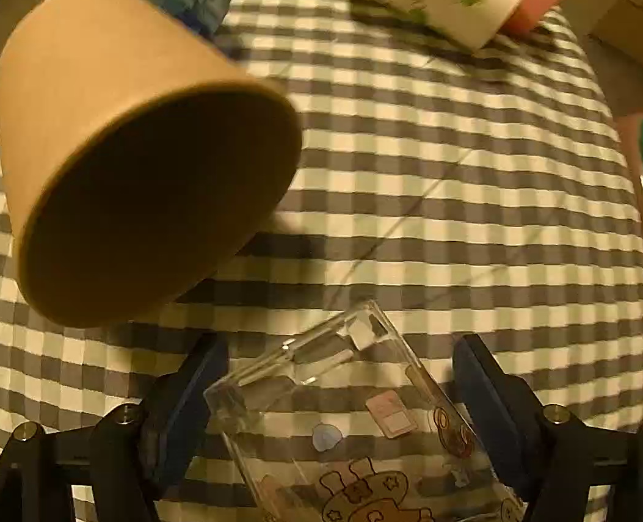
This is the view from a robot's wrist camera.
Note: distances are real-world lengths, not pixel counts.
Pixel (x=506, y=387) and pixel (x=230, y=153): distance? Round it.
about 4 in
Can you see whether pixel (x=230, y=153) or pixel (x=355, y=170) is farther from the camera?
pixel (x=355, y=170)
At what distance from the camera does pixel (x=506, y=387) appear? Round it.
about 3 in
